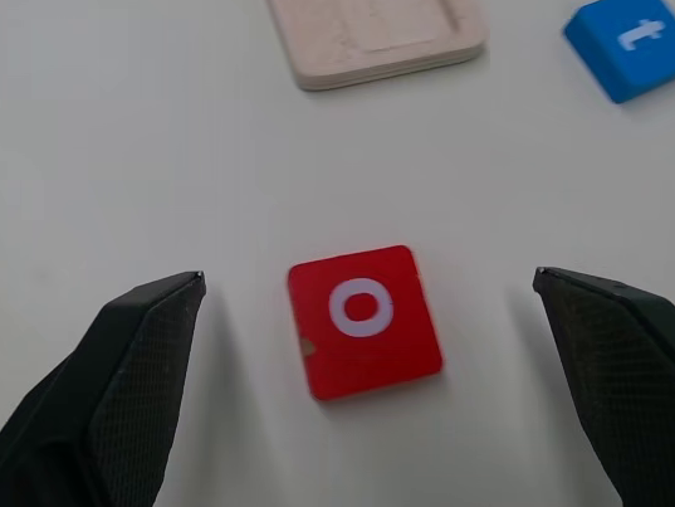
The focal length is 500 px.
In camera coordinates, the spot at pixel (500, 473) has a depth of 0.119 m.
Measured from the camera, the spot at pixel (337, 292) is 0.118 m away.
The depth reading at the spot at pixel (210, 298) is 0.122 m.
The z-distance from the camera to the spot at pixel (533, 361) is 0.128 m.
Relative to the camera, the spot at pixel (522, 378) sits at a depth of 0.126 m.
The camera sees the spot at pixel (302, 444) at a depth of 0.116 m.
